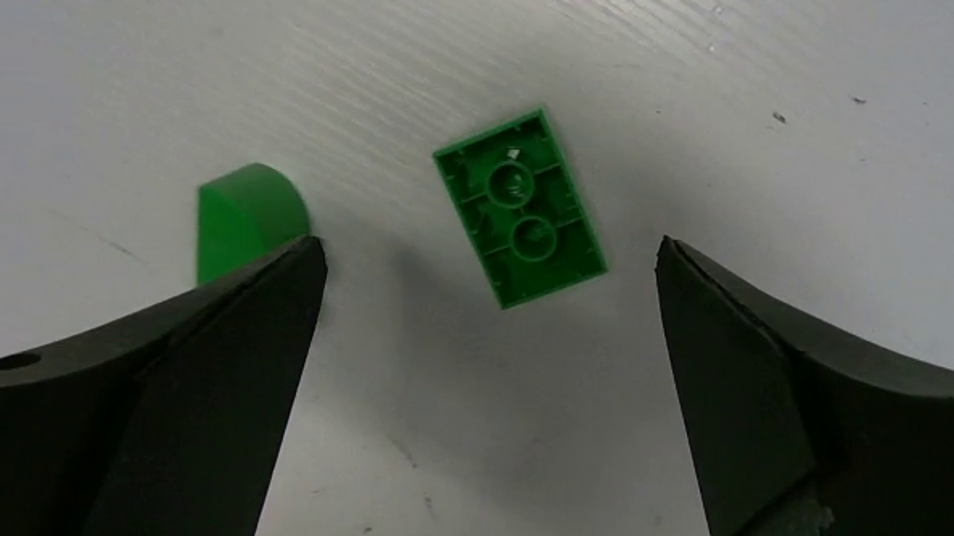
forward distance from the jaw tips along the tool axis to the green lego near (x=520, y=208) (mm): 20
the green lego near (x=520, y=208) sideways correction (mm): 8 right
